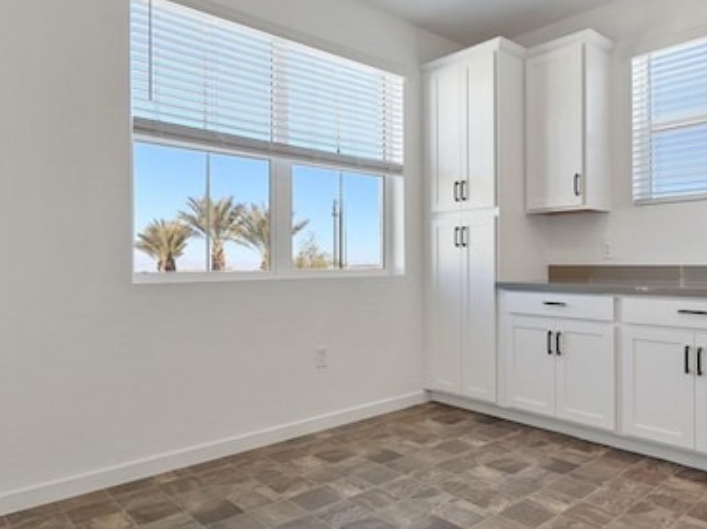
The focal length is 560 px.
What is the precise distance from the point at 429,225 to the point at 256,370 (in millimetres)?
1576

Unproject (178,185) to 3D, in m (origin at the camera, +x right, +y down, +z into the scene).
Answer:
(-0.90, -0.41, 3.07)

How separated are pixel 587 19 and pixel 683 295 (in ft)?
6.83

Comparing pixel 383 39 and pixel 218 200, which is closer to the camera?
pixel 218 200

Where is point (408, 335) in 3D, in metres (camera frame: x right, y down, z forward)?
(0.41, 0.51, 3.96)

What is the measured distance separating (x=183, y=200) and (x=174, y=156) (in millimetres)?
229

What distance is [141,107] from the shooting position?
9.52ft

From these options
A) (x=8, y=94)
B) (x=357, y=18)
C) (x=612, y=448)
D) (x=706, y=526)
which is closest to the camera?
(x=706, y=526)

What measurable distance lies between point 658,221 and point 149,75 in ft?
9.78

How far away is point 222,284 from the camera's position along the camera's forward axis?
10.3ft

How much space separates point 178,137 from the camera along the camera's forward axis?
9.89 ft

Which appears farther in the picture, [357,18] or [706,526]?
[357,18]

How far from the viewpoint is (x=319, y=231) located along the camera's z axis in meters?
3.61

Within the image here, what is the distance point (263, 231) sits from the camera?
132 inches

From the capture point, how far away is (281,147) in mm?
3351

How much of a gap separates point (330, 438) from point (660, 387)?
6.11ft

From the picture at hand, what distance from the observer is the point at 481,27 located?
13.1ft

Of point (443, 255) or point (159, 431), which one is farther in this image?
point (443, 255)

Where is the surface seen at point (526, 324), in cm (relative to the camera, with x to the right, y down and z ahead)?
(108, 37, 338)

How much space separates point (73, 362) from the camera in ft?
8.79

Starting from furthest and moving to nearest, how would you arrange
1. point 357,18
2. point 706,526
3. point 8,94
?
point 357,18 > point 8,94 > point 706,526

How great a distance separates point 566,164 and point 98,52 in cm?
264

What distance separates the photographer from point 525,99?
12.1 feet
